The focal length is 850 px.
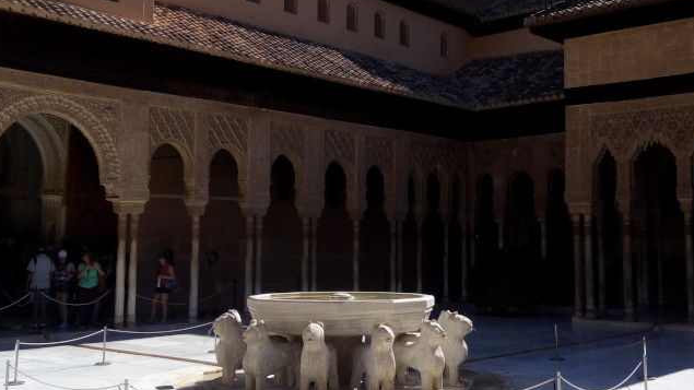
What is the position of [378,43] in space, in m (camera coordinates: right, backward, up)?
(0.82, -21.67, 3.92)

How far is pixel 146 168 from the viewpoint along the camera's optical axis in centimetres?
1480

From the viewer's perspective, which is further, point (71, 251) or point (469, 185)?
point (469, 185)

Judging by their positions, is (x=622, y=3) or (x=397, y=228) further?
(x=397, y=228)

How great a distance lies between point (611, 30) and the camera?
15.7m

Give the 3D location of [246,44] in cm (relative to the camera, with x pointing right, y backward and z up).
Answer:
(-194, -1636, 292)

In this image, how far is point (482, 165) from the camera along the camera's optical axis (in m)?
21.0

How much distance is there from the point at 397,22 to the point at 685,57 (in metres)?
9.28

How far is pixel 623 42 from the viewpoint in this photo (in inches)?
609

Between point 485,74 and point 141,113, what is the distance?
10921 mm

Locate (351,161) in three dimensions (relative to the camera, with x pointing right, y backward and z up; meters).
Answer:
(0.10, -18.54, 0.74)

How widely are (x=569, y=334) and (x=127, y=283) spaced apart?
7926 millimetres

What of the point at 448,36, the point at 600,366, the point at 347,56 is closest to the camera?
the point at 600,366

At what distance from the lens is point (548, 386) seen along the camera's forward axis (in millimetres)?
8888

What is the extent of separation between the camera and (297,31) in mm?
19526

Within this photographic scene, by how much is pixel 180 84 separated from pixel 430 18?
995cm

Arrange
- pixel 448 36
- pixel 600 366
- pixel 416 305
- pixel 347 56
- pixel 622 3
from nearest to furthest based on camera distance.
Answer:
1. pixel 416 305
2. pixel 600 366
3. pixel 622 3
4. pixel 347 56
5. pixel 448 36

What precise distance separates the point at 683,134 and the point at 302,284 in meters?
8.25

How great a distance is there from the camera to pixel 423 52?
2303 centimetres

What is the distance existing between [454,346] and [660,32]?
892cm

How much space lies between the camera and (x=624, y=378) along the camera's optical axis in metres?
9.42

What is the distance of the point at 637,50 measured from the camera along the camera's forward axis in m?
15.2

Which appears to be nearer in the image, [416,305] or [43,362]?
[416,305]
